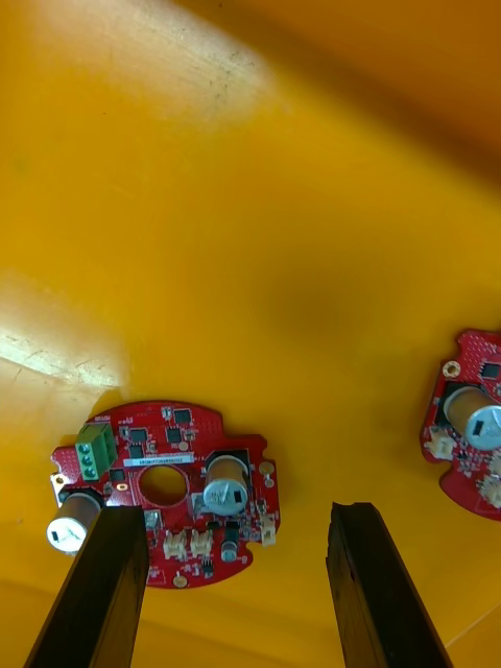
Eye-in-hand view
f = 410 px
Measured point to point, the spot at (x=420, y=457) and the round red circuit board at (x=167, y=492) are 10cm apart.
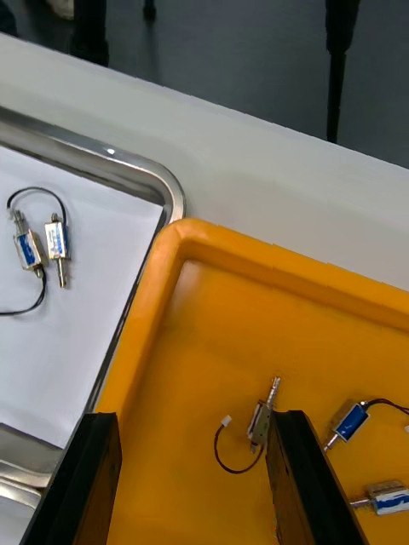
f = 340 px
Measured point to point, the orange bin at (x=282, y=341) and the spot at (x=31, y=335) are 21cm apart.
